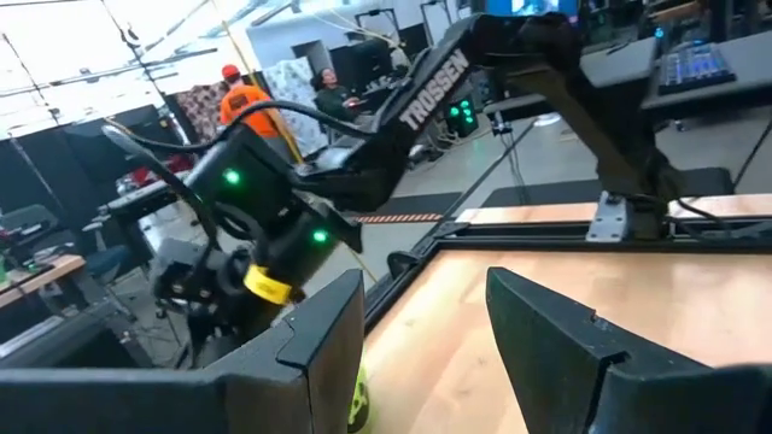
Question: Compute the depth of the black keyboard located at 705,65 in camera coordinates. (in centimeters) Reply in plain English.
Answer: That's 106.6 centimeters.

